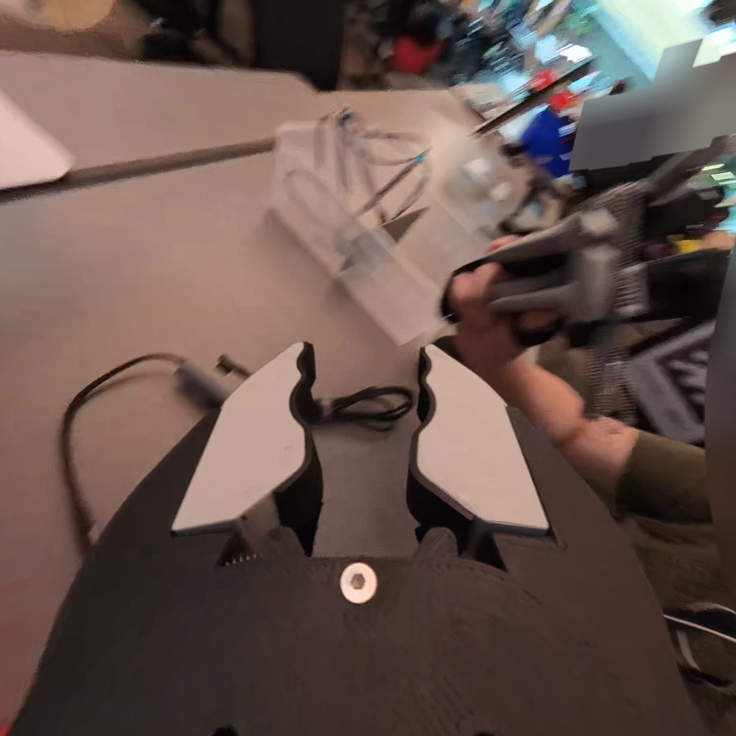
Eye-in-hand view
[INFO] range to the grey table located at 119,278: 27.9 centimeters
[INFO] the white sheet located at 23,151 distance from lens: 28.4 centimeters
[INFO] est. distance the dark lead located at 69,430 to the white sheet located at 23,151: 27.4 centimeters
[INFO] pixel 662,217 range from camera: 161.0 centimeters
[INFO] the small grey hub located at 195,382 or the dark lead located at 69,430 in front: The dark lead
[INFO] depth reading for pixel 548,7: 435.8 centimeters
[INFO] farther from camera (pixel 150,124 vs pixel 349,53): Pixel 349,53
[INFO] pixel 629,1 farther than pixel 167,347 by: 380.3 centimeters
